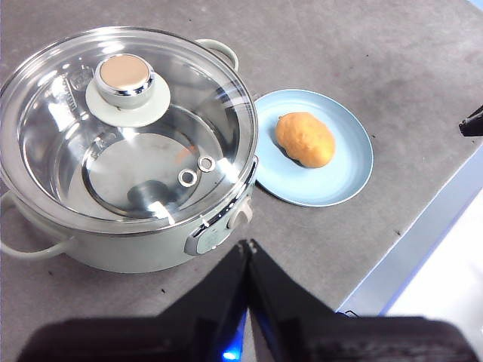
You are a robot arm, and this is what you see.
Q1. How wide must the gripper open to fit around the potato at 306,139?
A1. 6.4 centimeters.

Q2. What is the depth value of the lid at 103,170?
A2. 37.9 centimeters.

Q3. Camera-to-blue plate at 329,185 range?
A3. 48.9 centimeters.

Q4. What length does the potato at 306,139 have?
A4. 9.1 centimeters.

